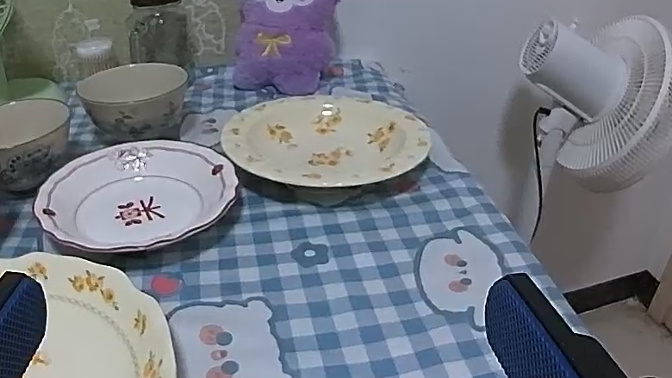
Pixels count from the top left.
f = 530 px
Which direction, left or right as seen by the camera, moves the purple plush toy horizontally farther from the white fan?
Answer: left
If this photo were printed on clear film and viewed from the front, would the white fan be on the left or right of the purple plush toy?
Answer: right
